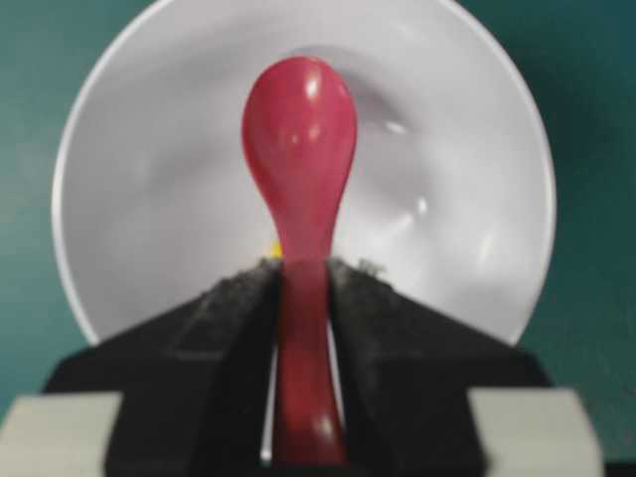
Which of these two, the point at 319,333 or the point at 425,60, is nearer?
the point at 319,333

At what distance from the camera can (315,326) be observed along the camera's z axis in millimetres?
155

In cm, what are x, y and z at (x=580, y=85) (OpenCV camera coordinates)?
(10.2, -6.2, 24.6)

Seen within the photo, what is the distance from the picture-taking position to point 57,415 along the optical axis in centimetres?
7.4

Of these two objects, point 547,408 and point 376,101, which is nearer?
point 547,408

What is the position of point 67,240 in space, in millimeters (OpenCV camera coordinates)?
(-75, -2, 196)

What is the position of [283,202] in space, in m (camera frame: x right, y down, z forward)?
(-0.008, -0.013, 0.176)

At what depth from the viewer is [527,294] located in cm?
18.8

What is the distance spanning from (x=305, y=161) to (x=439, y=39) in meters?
0.062

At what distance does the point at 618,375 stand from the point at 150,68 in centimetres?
20.2

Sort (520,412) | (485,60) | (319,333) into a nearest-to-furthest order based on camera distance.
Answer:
(520,412) < (319,333) < (485,60)

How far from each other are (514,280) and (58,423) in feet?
0.502

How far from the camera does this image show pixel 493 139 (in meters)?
0.208

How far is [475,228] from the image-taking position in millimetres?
221

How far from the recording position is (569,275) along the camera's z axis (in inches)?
9.69

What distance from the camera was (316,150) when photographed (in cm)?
17.8

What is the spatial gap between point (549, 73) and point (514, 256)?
0.089m

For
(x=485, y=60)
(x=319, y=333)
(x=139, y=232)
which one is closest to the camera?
(x=319, y=333)

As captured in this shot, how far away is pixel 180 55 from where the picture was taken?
0.212m

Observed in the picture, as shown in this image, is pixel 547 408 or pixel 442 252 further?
pixel 442 252

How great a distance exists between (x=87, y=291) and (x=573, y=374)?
17.8 cm

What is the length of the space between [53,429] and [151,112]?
0.524 ft

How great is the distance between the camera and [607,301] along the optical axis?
0.802 ft
